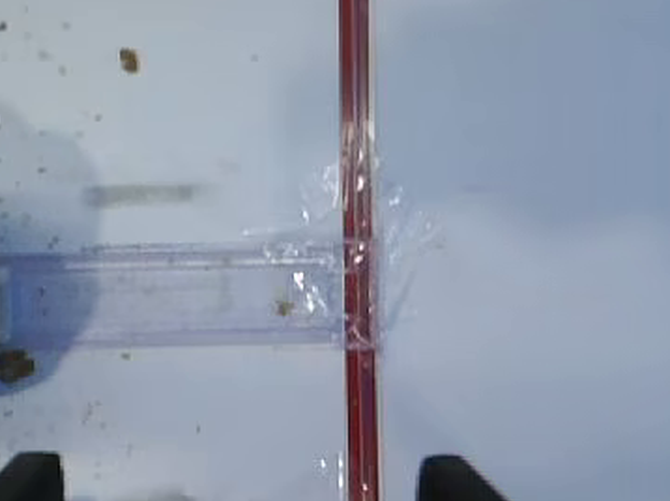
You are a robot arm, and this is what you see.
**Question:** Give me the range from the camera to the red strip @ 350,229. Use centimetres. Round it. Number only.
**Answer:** 32

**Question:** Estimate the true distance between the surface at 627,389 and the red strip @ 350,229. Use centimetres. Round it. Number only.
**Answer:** 11

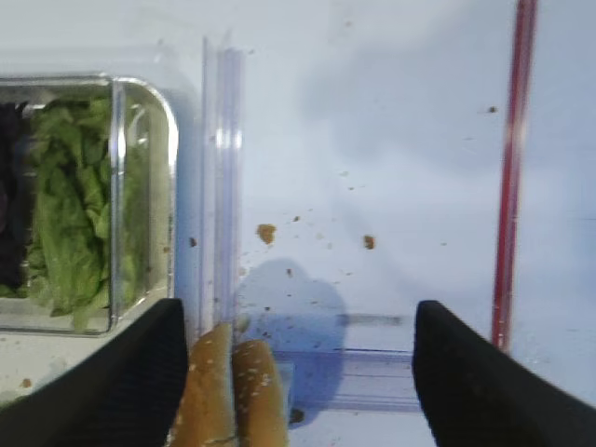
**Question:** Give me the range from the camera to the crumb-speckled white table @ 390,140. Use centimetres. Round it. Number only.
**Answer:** 27

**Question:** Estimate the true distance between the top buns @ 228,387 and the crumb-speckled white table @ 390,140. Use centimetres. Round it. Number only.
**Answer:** 16

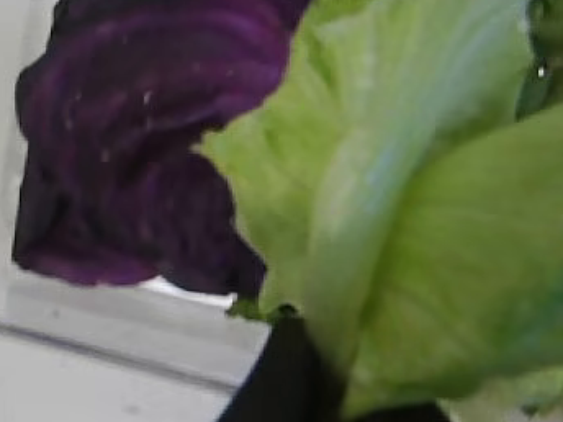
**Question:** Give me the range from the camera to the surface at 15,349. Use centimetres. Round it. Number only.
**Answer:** 29

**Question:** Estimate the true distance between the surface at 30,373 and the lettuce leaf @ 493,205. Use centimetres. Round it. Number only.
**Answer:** 24

